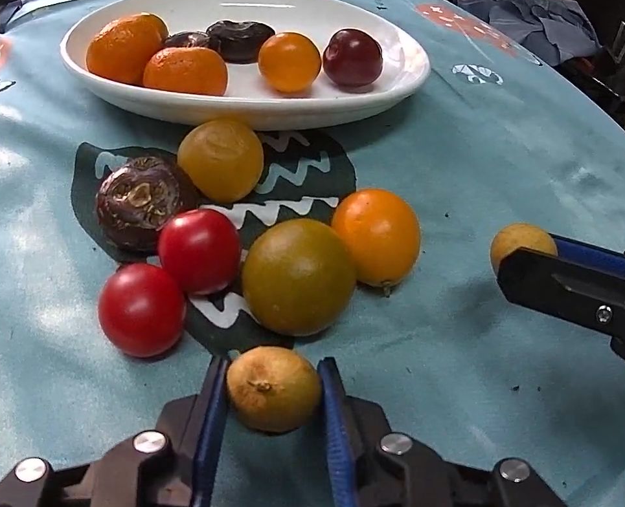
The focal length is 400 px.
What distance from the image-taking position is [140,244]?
0.475 feet

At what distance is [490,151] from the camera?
244 mm

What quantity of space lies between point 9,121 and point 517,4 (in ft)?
4.14

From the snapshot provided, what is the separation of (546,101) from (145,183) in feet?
1.11

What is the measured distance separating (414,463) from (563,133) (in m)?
0.31

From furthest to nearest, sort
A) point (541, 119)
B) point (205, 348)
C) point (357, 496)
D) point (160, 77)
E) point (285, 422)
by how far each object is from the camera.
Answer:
1. point (541, 119)
2. point (160, 77)
3. point (205, 348)
4. point (285, 422)
5. point (357, 496)

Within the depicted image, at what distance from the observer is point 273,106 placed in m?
0.17

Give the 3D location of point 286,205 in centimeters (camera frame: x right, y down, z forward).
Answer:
(-1.1, -2.1, 17.3)

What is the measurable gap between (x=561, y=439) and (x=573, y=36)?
1.19m

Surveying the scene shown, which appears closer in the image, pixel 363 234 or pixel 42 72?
pixel 363 234

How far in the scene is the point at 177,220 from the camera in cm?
13.4

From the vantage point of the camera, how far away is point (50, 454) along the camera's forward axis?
0.315ft

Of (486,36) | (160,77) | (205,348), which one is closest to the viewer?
(205,348)

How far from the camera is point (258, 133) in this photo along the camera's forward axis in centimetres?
21.1

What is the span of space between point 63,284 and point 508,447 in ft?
0.60

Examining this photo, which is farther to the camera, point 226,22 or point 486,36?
point 486,36

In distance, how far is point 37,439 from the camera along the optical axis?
0.321 ft

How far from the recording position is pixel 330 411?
0.312ft

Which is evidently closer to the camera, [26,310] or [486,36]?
[26,310]

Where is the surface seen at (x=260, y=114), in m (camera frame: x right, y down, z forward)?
(-0.022, -0.063, 0.171)

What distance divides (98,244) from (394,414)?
0.443ft

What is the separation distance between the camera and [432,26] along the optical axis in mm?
377

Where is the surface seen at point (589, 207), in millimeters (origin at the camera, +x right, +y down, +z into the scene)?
(193, -33, 226)
